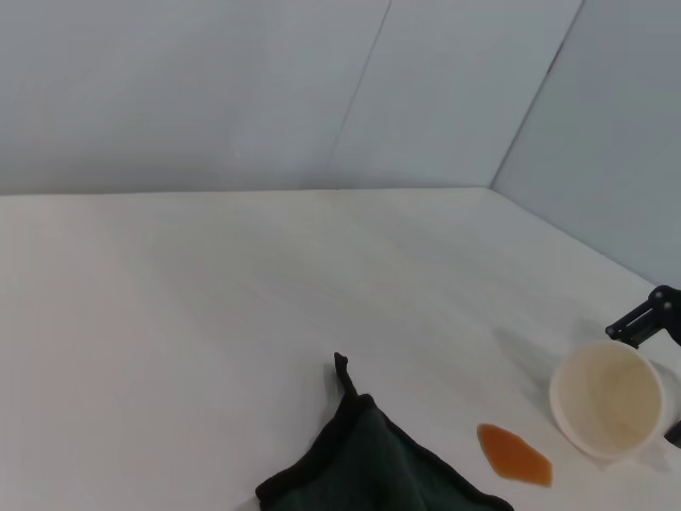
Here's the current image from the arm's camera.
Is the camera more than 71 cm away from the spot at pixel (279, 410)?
No
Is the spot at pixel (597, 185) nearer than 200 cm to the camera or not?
Yes
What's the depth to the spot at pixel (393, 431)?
Roughly 34.1 cm
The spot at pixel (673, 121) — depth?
Roughly 81.1 cm
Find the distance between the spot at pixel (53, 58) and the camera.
Roughly 41.8 cm
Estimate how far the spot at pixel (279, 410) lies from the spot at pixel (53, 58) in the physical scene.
Roughly 26.9 cm
